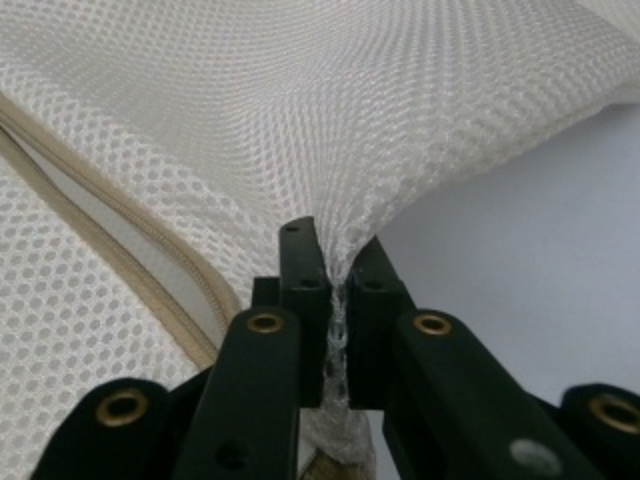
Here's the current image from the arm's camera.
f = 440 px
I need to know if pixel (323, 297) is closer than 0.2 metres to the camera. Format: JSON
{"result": true}
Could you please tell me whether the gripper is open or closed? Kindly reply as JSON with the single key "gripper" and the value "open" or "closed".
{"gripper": "closed"}
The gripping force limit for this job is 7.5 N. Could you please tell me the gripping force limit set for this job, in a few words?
7.5 N
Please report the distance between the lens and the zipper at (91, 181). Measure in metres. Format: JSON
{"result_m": 0.149}
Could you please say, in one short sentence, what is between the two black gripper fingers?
A bunched-up part of the white mesh fabric is between the gripper fingers.
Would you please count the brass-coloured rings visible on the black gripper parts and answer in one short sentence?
There are four brass-coloured rings visible.
